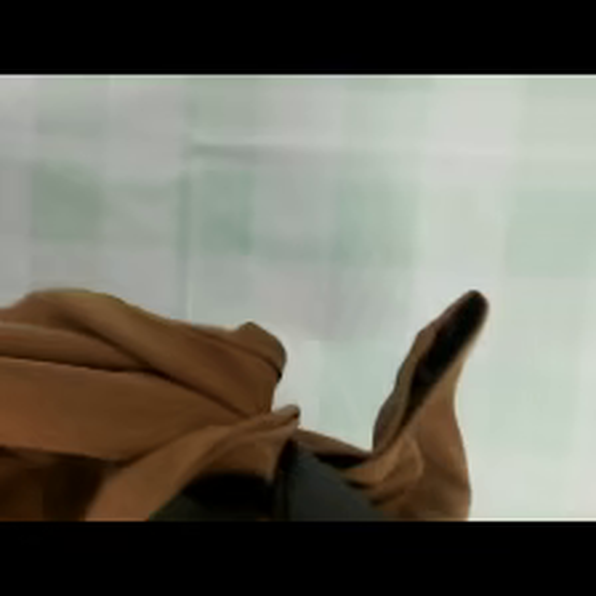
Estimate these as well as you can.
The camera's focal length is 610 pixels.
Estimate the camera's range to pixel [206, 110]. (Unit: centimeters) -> 31.0 centimeters, roughly.
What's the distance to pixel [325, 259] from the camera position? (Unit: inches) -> The camera is 12.1 inches from pixel [325, 259].
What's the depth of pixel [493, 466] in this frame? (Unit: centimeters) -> 30.5 centimeters, roughly.
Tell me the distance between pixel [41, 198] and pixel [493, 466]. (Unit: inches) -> It's about 10.7 inches.
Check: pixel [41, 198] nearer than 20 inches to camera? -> yes
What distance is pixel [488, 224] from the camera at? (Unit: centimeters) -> Estimated at 29.3 centimeters.
